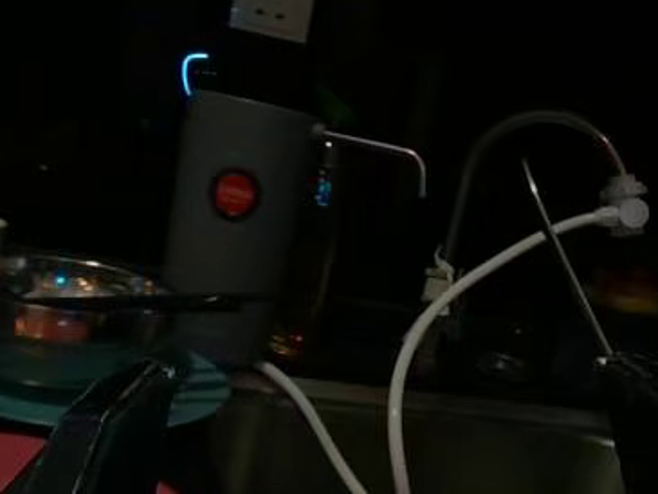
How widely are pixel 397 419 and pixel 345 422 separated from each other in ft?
0.443

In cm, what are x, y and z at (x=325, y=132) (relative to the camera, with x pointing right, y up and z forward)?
(-0.3, 10.6, 67.9)

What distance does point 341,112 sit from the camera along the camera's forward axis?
29.79 inches

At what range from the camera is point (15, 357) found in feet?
1.589

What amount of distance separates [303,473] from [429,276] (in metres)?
0.251

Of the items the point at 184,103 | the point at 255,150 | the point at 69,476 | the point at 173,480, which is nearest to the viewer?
the point at 69,476

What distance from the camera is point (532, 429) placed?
2.574 ft

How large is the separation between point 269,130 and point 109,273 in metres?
0.185

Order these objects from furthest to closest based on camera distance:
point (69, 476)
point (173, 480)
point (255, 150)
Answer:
point (255, 150) > point (173, 480) > point (69, 476)

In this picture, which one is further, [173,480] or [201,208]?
[201,208]

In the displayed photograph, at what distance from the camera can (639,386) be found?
9.9 cm

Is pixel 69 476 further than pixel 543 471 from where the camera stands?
No

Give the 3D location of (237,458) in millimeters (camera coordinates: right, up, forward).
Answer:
(-84, -194, 673)

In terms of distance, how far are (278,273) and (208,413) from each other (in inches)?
7.79

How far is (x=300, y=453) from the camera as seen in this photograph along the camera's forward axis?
0.709 m

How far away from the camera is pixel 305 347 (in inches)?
30.17

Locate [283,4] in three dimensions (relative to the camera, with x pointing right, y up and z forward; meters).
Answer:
(-0.047, 0.256, 0.777)

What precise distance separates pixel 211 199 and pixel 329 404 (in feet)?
0.769

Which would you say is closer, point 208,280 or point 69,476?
point 69,476

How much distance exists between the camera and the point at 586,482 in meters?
0.793

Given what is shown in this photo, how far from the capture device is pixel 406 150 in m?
0.660

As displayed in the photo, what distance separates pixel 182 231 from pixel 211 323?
0.088 metres

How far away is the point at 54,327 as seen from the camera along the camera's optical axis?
19.03 inches
